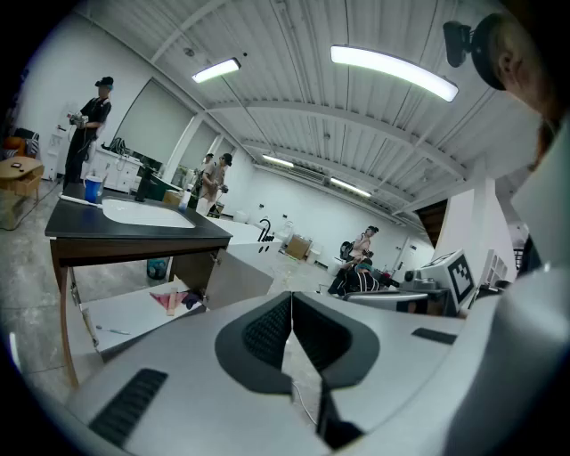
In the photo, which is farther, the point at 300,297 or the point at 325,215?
the point at 325,215

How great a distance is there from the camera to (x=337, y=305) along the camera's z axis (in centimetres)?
7.7

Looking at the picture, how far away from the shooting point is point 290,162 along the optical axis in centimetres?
388.5

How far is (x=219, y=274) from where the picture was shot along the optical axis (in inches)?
29.29

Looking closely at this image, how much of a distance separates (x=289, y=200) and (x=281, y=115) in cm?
301.9

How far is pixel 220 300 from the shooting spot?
74.5 centimetres

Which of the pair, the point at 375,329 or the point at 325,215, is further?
the point at 325,215

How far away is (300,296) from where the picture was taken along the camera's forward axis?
3.85 inches

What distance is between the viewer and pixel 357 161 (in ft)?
9.10

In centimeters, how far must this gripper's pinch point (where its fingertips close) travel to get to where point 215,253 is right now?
81.1

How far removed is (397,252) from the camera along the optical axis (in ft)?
12.98

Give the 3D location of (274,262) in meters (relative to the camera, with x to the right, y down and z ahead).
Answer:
(-0.289, 0.819, 3.133)

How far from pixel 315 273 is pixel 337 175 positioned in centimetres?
304.2

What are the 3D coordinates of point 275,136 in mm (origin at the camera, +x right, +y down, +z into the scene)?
(-312, -2528, 3304)

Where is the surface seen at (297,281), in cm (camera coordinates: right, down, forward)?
(20.5, 109.7, 261.8)

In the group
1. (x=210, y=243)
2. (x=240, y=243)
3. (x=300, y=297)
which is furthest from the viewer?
(x=240, y=243)

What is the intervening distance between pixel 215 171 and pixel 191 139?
2161mm

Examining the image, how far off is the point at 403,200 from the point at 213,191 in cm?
433.8

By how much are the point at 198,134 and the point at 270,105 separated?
98.20 inches

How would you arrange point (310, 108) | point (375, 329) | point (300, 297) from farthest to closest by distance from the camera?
point (310, 108)
point (300, 297)
point (375, 329)

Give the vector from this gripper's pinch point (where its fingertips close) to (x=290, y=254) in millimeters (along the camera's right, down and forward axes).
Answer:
(120, 819, 4278)

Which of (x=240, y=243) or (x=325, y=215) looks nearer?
(x=240, y=243)

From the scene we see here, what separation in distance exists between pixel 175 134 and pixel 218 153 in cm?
151.5

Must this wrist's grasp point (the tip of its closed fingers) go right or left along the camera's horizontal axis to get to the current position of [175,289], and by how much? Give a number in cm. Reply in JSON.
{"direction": "left", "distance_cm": 75.0}

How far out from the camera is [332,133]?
2274 mm

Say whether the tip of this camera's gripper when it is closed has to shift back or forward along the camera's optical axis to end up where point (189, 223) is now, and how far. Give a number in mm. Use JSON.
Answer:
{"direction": "forward", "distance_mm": 505}

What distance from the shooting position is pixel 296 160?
4.20 metres
